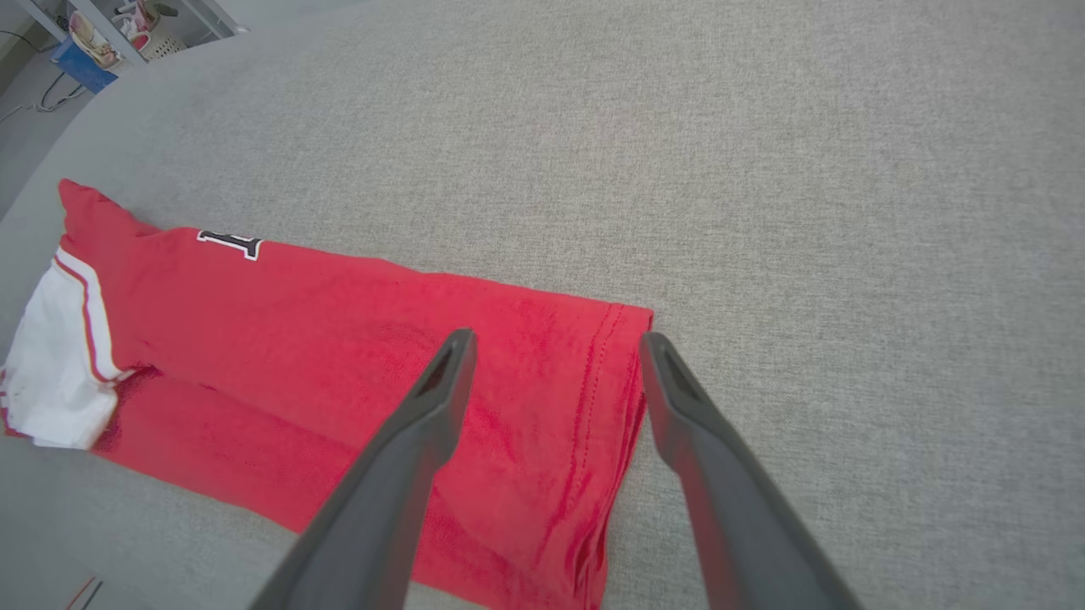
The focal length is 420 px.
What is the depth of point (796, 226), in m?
0.18
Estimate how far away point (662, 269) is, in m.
0.18
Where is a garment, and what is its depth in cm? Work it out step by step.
Position in the image: (276, 335)
Endpoints: (293, 529), (353, 258)
Span in the image = sqrt((353 - 293)**2 + (529 - 258)**2) = 278 px
Physical span ~ 13.4 cm
Distance from the camera = focal length * physical span / span in the image = 420 * 13.4 / 278 = 20.2 cm
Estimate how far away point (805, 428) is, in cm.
15.1
